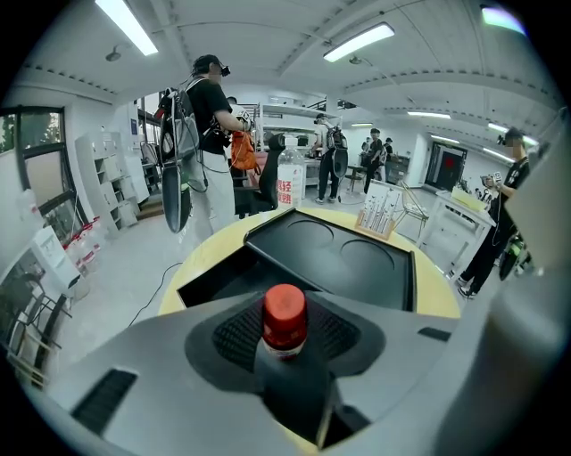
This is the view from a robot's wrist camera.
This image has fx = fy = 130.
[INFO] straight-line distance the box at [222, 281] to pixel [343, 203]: 2.68m
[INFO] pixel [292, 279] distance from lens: 0.16m
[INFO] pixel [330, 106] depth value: 2.92m
